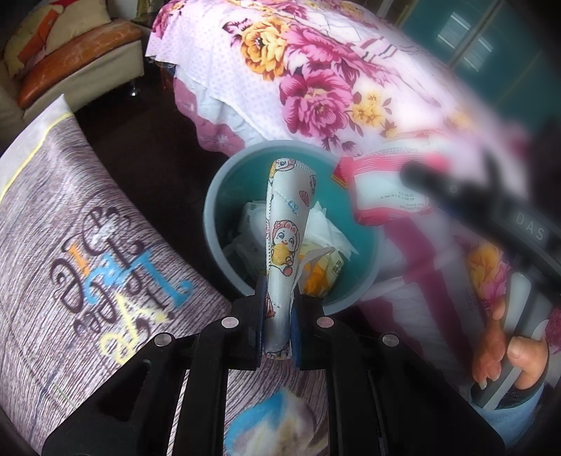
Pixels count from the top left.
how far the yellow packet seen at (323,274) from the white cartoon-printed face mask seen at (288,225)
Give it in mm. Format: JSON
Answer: {"estimate_mm": 190}
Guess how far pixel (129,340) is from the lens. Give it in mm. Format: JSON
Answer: {"estimate_mm": 116}
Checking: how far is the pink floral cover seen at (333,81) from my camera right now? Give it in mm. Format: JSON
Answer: {"estimate_mm": 230}
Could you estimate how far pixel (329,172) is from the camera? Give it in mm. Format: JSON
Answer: {"estimate_mm": 318}
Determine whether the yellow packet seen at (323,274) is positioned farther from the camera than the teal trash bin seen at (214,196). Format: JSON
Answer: {"estimate": true}
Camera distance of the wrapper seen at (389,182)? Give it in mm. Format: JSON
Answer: {"estimate_mm": 130}
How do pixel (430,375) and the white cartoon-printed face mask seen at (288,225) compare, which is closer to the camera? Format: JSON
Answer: {"estimate": "pixel (430,375)"}
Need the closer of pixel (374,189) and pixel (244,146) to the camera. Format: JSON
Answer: {"estimate": "pixel (374,189)"}
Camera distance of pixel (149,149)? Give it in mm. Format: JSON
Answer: {"estimate_mm": 754}
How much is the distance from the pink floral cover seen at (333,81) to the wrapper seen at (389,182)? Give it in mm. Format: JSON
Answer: {"estimate_mm": 192}
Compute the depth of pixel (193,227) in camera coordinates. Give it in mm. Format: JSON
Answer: {"estimate_mm": 704}
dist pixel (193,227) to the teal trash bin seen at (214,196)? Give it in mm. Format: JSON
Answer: {"estimate_mm": 520}
